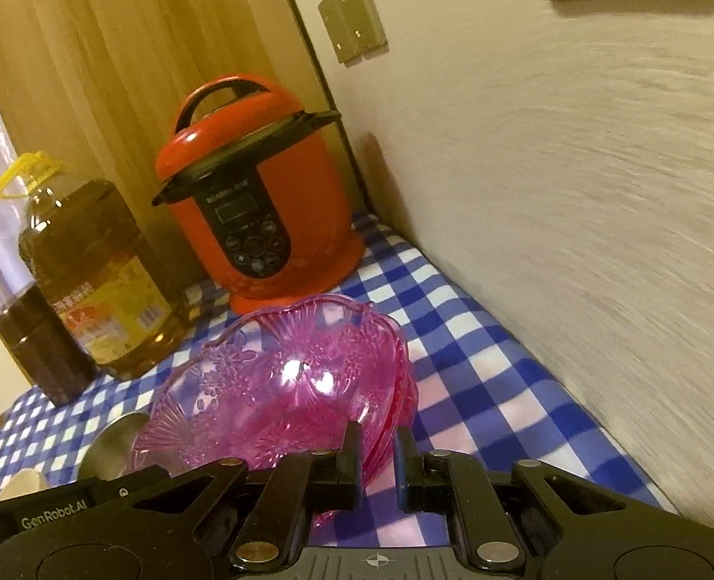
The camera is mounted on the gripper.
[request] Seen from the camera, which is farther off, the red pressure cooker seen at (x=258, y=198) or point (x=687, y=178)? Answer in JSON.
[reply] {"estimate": "red pressure cooker seen at (x=258, y=198)"}
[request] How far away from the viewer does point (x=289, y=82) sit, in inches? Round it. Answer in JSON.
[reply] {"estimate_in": 23}
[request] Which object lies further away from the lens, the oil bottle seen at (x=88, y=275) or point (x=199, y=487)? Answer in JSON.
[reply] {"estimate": "oil bottle seen at (x=88, y=275)"}
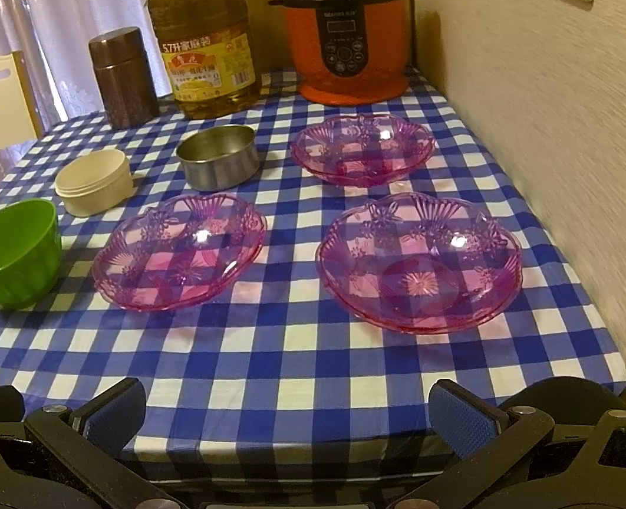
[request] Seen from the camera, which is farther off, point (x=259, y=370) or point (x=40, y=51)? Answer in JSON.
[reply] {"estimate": "point (x=40, y=51)"}
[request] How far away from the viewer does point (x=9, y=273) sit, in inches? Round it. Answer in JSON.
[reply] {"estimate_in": 15}
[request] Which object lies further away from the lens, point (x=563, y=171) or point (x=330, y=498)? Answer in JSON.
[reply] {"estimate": "point (x=563, y=171)"}
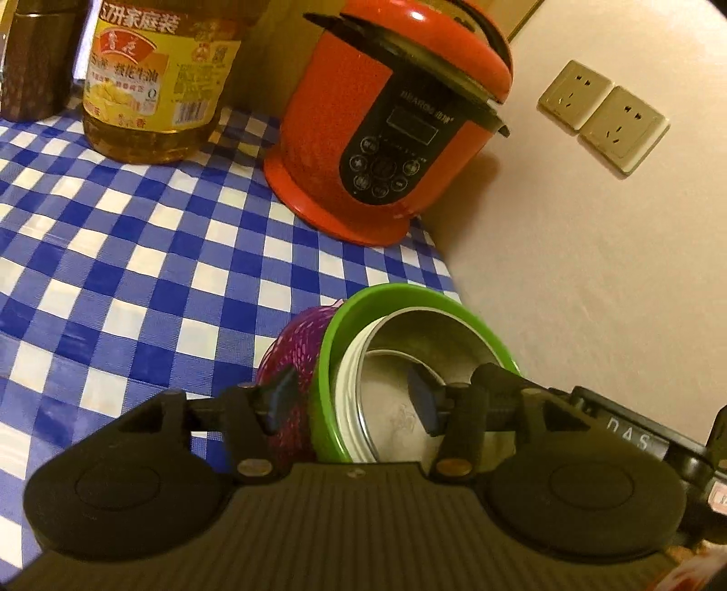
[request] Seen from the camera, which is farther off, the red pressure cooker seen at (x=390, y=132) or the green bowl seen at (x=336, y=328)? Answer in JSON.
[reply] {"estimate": "red pressure cooker"}
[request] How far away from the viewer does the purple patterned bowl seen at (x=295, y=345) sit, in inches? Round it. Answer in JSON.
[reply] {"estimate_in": 8}
